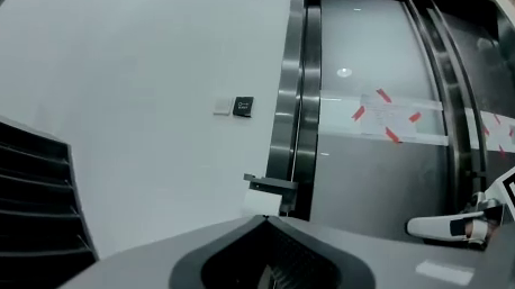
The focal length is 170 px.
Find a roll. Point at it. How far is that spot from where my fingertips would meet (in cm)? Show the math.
Where the fingertips would meet: pixel (276, 208), depth ≈ 11.0 cm
Roll: pixel (265, 200), depth ≈ 45.3 cm
Forward = object depth − fingertip depth = 45.3 − 11.0 = 34.3 cm
Right of the fingertips ≈ -0.4 cm
Down from the fingertips ≈ 14.4 cm
Straight-line distance = √(forward² + right² + down²) = √(34.3² + (-0.4)² + 14.4²) = 37.2 cm
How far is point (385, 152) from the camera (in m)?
0.705
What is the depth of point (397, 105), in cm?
74.8
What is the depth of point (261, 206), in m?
0.443
